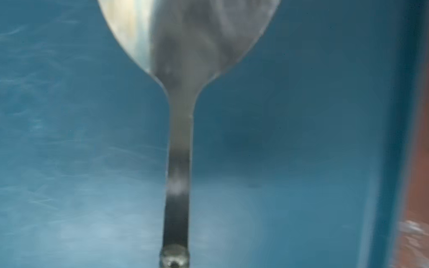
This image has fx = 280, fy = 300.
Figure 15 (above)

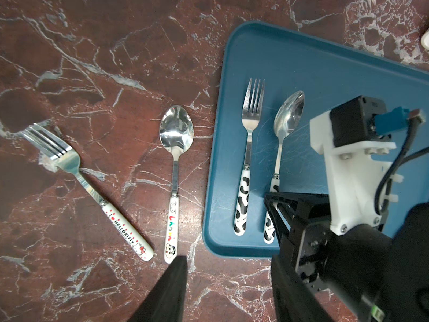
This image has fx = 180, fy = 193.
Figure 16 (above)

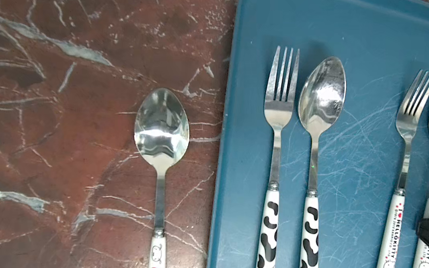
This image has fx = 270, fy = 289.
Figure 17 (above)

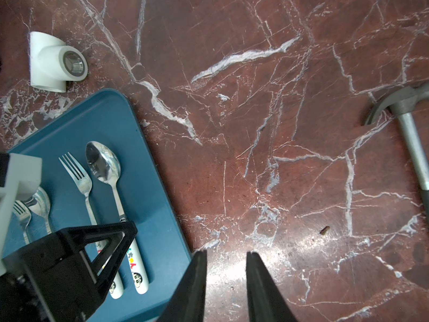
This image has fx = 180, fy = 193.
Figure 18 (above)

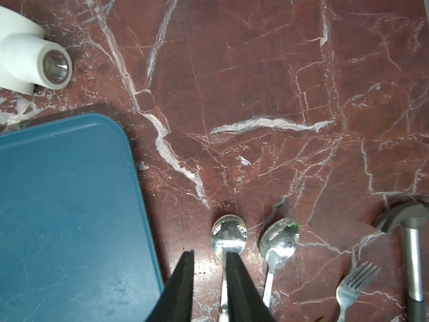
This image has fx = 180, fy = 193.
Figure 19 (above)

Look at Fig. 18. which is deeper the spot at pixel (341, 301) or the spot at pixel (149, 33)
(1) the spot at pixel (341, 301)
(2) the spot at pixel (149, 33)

2

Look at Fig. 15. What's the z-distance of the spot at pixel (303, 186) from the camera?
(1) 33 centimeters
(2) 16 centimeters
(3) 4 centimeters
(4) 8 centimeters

2

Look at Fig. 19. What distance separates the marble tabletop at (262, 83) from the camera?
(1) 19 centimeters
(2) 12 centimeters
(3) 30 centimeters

1

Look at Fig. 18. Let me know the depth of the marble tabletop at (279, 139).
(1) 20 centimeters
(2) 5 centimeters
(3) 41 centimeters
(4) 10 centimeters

1

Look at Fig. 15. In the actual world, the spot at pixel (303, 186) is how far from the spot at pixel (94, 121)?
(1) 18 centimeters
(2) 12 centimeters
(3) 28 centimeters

2

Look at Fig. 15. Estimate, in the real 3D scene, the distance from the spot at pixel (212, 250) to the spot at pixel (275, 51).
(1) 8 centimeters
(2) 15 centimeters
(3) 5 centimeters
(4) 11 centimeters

4

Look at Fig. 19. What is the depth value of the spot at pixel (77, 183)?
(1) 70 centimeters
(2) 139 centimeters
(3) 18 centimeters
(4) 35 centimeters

3

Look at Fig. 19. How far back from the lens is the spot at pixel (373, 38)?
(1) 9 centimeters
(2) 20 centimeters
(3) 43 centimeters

2

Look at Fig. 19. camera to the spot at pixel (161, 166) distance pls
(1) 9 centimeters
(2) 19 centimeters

2

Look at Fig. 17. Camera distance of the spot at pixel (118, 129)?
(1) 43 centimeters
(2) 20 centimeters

2

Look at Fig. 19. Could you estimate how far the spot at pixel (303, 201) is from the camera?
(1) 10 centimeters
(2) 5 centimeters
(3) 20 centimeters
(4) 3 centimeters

3

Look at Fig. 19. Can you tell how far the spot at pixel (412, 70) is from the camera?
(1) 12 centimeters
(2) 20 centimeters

2

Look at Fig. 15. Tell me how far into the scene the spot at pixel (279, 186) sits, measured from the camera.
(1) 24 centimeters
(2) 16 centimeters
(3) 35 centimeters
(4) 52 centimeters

2

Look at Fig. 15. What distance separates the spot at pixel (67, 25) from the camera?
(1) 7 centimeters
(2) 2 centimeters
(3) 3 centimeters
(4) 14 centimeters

4

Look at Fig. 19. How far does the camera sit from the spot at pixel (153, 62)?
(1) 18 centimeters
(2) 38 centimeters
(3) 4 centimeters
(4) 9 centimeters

1

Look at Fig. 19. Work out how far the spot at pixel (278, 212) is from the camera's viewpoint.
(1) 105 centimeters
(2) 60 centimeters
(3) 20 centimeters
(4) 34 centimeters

3

